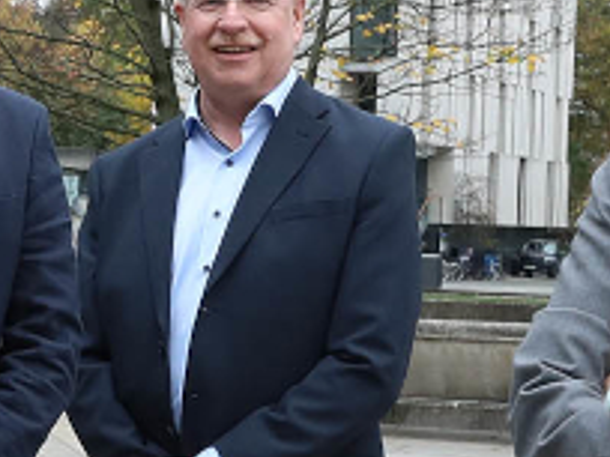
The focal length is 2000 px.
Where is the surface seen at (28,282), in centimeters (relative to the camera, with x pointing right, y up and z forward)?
(-49, -10, 353)

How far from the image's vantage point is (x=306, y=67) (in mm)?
22696

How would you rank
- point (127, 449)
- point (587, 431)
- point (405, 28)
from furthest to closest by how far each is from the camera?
point (405, 28)
point (127, 449)
point (587, 431)

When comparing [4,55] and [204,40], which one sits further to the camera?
[4,55]

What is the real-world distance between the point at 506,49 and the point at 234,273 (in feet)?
61.0

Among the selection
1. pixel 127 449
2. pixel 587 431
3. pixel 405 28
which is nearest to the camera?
pixel 587 431

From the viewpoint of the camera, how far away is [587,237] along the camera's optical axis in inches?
94.6

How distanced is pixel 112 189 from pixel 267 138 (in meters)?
0.35

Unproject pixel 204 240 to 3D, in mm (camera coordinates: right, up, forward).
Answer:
(-199, -24, 3975)

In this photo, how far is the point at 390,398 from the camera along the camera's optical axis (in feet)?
12.7

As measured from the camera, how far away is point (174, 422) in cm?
392

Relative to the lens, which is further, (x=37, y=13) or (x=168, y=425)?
(x=37, y=13)

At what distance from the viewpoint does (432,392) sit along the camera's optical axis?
16.5 meters

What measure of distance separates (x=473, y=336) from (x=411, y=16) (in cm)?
832

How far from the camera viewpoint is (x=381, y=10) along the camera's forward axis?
75.5 ft

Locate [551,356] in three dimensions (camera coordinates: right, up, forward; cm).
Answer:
(28, -15, 231)

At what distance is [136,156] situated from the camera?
412 cm

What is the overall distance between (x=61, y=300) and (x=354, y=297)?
648 mm

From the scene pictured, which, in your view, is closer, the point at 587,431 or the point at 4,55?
the point at 587,431

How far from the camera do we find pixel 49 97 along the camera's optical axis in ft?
75.0

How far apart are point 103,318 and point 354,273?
517mm

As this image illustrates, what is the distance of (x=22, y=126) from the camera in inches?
141

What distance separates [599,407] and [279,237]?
1.77 m
